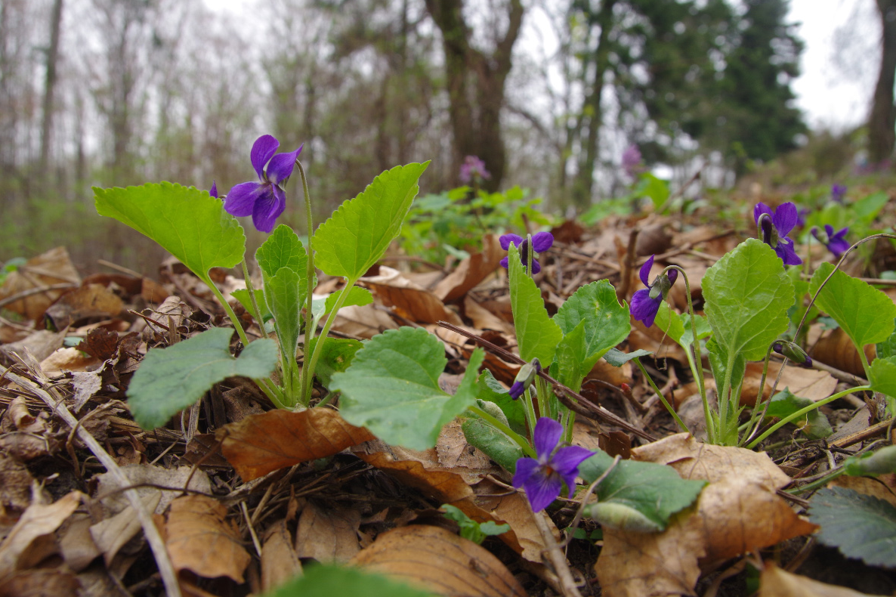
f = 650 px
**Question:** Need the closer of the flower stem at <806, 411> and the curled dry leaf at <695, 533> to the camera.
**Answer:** curled dry leaf

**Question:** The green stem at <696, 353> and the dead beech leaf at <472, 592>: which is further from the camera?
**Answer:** green stem

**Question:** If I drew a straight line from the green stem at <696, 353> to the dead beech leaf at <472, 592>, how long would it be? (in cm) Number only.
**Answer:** 14

